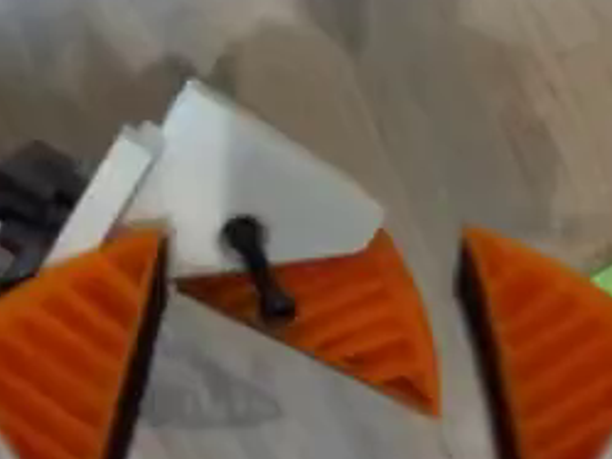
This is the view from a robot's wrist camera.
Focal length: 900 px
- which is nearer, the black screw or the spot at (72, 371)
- The spot at (72, 371) is in front.
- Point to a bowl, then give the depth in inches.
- This photo doesn't show any bowl.
